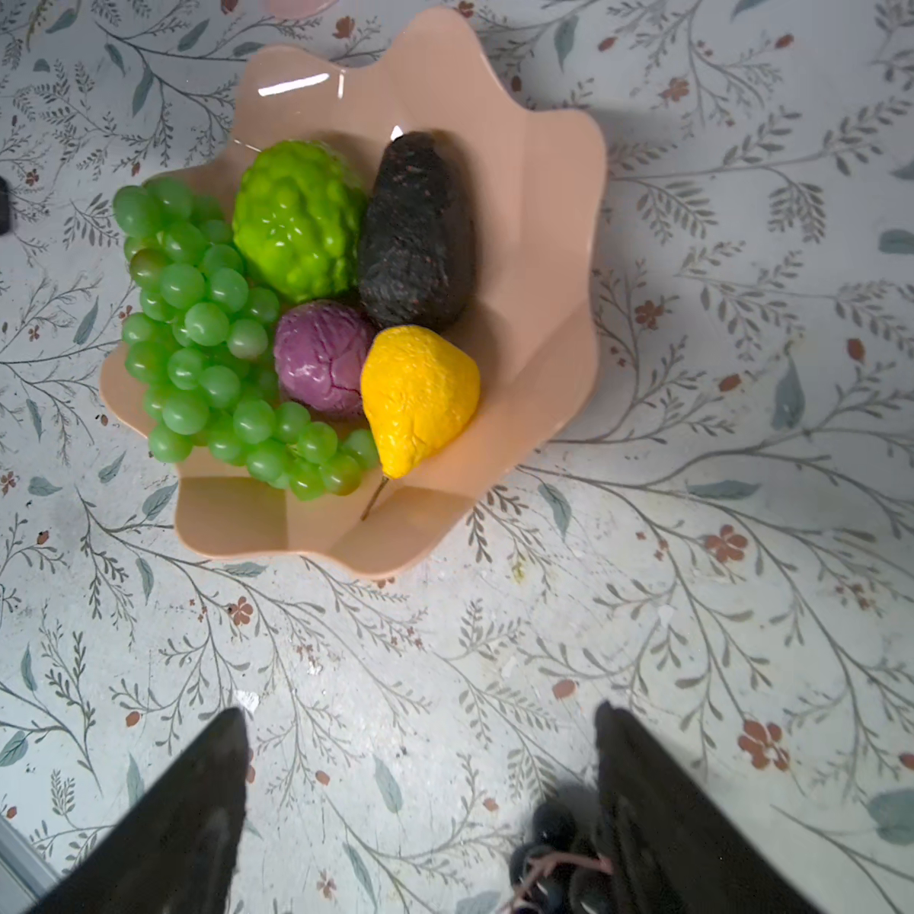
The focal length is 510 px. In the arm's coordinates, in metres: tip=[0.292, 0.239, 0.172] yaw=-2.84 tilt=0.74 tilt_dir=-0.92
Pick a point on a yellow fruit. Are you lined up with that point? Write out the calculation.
Yellow fruit: at (419, 375)
Going straight down, the gripper lands at: (522, 633)
Offset right in the image ~ -0.030 m
Offset up in the image ~ 0.100 m
Image right, in the arm's axes = (cos(yaw), sin(yaw)) = (cos(-2.84), sin(-2.84)) = (-0.955, -0.297)
Image up, in the arm's axes = (-sin(yaw), cos(yaw)) = (0.297, -0.955)
Move = offset right * image right + offset up * image up = -0.030 * (-0.955, -0.297) + 0.100 * (0.297, -0.955) = (0.058, -0.087) m
Target = tip + move = (0.292, 0.239) + (0.058, -0.087) = (0.350, 0.152) m
Length of the move = sqrt(0.058**2 + (-0.087)**2) = 0.105 m
Lined up (within 0.02 m)? 0.105 >= 0.02, so no
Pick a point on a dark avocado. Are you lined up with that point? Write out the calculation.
Dark avocado: at (414, 252)
Going straight down, the gripper lands at: (522, 633)
Offset right in the image ~ -0.032 m
Offset up in the image ~ 0.156 m
Image right, in the arm's axes = (cos(yaw), sin(yaw)) = (cos(-2.84), sin(-2.84)) = (-0.955, -0.297)
Image up, in the arm's axes = (-sin(yaw), cos(yaw)) = (0.297, -0.955)
Move = offset right * image right + offset up * image up = -0.032 * (-0.955, -0.297) + 0.156 * (0.297, -0.955) = (0.077, -0.139) m
Target = tip + move = (0.292, 0.239) + (0.077, -0.139) = (0.369, 0.100) m
Length of the move = sqrt(0.077**2 + (-0.139)**2) = 0.159 m
Lined up (within 0.02 m)? 0.159 >= 0.02, so no
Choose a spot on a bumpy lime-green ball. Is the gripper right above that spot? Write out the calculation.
Bumpy lime-green ball: at (302, 201)
Going straight down, the gripper lands at: (522, 633)
Offset right in the image ~ -0.080 m
Offset up in the image ~ 0.179 m
Image right, in the arm's axes = (cos(yaw), sin(yaw)) = (cos(-2.84), sin(-2.84)) = (-0.955, -0.297)
Image up, in the arm's axes = (-sin(yaw), cos(yaw)) = (0.297, -0.955)
Move = offset right * image right + offset up * image up = -0.080 * (-0.955, -0.297) + 0.179 * (0.297, -0.955) = (0.130, -0.147) m
Target = tip + move = (0.292, 0.239) + (0.130, -0.147) = (0.422, 0.092) m
Length of the move = sqrt(0.130**2 + (-0.147)**2) = 0.196 m
Lined up (within 0.02 m)? 0.196 >= 0.02, so no
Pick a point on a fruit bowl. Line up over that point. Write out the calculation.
Fruit bowl: at (531, 157)
Going straight down, the gripper lands at: (522, 633)
Offset right in the image ~ 0.020 m
Offset up in the image ~ 0.198 m
Image right, in the arm's axes = (cos(yaw), sin(yaw)) = (cos(-2.84), sin(-2.84)) = (-0.955, -0.297)
Image up, in the arm's axes = (-sin(yaw), cos(yaw)) = (0.297, -0.955)
Move = offset right * image right + offset up * image up = 0.020 * (-0.955, -0.297) + 0.198 * (0.297, -0.955) = (0.040, -0.195) m
Target = tip + move = (0.292, 0.239) + (0.040, -0.195) = (0.332, 0.044) m
Length of the move = sqrt(0.040**2 + (-0.195)**2) = 0.199 m
Lined up to begin with (within 0.02 m)? 0.199 >= 0.02, so no
